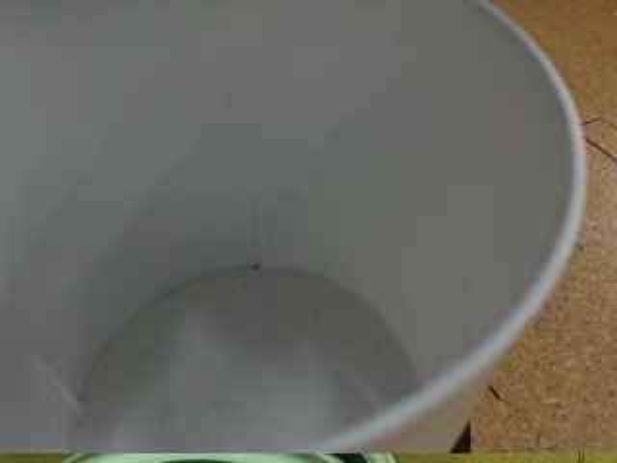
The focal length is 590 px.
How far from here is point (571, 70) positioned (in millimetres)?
378

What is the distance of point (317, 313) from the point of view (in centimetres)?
19.1

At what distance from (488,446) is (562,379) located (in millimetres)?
41

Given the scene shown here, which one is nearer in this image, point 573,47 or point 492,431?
point 492,431

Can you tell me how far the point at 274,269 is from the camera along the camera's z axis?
0.203 meters

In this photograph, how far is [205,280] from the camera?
20.1 centimetres

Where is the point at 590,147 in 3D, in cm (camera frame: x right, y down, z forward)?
(14.6, -4.4, 31.7)

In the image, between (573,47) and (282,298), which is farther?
(573,47)

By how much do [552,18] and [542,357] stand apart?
31.0 centimetres

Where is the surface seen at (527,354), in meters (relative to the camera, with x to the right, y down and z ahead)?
(0.077, 0.045, 0.219)

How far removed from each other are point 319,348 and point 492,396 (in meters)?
0.067

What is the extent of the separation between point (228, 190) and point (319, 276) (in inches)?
1.66

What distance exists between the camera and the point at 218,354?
0.184m

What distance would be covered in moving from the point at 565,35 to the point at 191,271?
339 mm

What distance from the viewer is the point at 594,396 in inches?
8.12

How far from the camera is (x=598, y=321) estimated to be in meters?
0.231

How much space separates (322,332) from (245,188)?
5.2cm

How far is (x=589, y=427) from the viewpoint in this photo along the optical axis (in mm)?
198

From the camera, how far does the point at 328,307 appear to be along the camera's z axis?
192mm

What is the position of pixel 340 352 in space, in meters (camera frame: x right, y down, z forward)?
(0.007, 0.038, 0.183)
